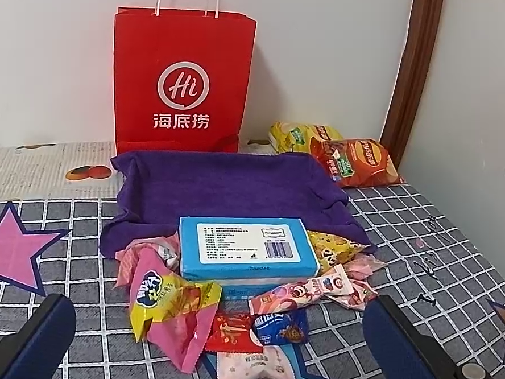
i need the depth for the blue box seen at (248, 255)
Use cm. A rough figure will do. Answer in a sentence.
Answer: In camera coordinates, the blue box seen at (248, 255) has a depth of 39 cm.
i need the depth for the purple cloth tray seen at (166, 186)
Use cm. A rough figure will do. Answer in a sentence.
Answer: In camera coordinates, the purple cloth tray seen at (166, 186) has a depth of 58 cm.
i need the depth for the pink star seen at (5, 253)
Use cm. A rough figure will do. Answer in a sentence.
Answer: In camera coordinates, the pink star seen at (5, 253) has a depth of 41 cm.
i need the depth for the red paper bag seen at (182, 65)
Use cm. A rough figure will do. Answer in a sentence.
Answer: In camera coordinates, the red paper bag seen at (182, 65) has a depth of 53 cm.
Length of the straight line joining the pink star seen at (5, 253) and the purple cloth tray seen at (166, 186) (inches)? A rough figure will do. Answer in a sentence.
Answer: The actual distance between the pink star seen at (5, 253) and the purple cloth tray seen at (166, 186) is close to 11 in.
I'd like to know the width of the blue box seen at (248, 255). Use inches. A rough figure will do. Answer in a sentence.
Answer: Side to side, the width of the blue box seen at (248, 255) is about 4 in.
